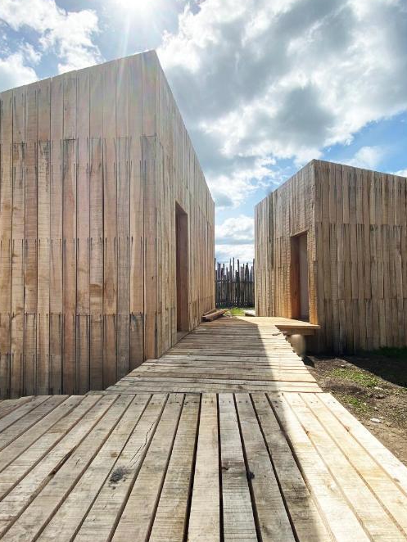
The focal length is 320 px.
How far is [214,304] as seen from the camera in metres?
10.3

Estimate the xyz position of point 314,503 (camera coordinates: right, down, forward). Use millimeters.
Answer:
(474, 985, 1297)

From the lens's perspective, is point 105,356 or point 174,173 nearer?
point 105,356

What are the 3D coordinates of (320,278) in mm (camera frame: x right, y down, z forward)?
(2554, 174, 6760)

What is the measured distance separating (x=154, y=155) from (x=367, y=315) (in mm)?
5666

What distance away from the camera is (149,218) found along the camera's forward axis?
3.88 meters

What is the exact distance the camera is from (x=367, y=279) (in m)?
6.86

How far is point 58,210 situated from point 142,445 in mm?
3168

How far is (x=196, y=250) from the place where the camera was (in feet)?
22.9

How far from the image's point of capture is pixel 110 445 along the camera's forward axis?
1.84 meters

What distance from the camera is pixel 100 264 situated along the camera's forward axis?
12.9 ft

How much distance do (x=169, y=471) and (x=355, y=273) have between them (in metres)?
6.40

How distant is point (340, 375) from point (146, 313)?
3.84 m

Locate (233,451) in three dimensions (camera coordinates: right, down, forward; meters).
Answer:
(0.17, 1.00, 1.72)

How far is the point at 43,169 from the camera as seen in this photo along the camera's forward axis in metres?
4.05

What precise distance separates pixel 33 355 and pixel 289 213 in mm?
6599

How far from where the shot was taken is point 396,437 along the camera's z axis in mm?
3424

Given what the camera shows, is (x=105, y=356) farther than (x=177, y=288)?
No

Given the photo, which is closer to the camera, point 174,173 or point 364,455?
point 364,455

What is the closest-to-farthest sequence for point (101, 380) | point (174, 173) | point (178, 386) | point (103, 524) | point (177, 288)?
point (103, 524), point (178, 386), point (101, 380), point (174, 173), point (177, 288)

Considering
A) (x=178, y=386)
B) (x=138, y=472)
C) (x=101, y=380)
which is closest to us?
(x=138, y=472)

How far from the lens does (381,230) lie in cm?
697

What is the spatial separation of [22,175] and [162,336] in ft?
8.85
